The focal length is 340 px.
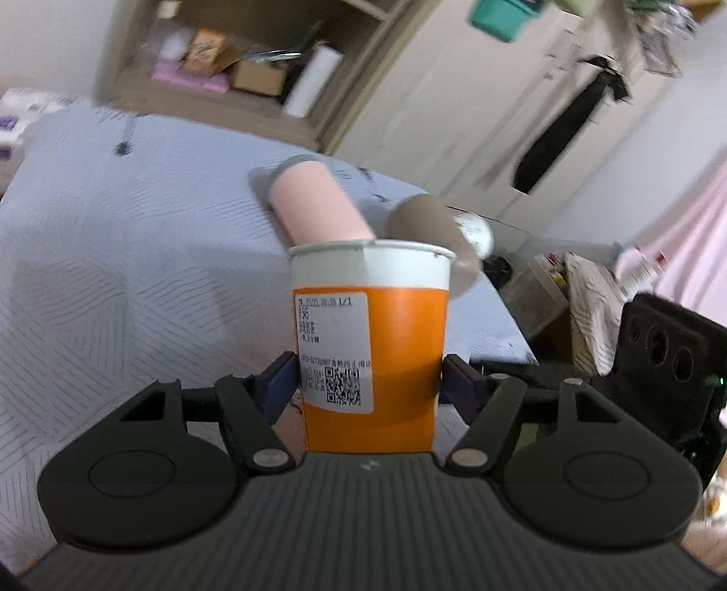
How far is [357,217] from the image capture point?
27.6 centimetres

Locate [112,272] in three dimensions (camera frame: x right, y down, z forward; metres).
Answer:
(-0.166, -0.004, 0.175)

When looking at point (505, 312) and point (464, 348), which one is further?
point (505, 312)

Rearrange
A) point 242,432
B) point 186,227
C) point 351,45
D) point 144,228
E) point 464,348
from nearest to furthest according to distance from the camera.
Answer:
point 242,432, point 144,228, point 186,227, point 464,348, point 351,45

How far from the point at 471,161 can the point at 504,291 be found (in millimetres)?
583

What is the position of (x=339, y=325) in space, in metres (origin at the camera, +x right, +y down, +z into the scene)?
(-0.010, 0.016, 0.119)

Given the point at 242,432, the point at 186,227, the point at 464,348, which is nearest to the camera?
the point at 242,432

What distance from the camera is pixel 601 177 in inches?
45.71

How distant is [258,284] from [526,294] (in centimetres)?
108.9

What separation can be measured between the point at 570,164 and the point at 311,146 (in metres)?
0.987

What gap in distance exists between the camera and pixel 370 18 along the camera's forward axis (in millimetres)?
557

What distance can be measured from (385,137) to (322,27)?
367 mm

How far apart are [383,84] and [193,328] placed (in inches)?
23.58

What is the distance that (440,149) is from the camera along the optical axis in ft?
2.601

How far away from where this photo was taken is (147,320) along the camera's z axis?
0.174 meters

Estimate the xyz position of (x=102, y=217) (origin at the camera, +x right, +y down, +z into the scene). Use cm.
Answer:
(-19.7, -4.6, 19.1)

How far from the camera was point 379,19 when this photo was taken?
53.2 cm

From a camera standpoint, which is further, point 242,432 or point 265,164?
point 265,164

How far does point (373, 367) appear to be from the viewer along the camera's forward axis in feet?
0.389

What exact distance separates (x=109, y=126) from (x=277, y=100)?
1.752 feet

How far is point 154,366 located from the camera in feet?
0.525

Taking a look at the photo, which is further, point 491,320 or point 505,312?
point 505,312

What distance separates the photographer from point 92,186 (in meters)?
0.199
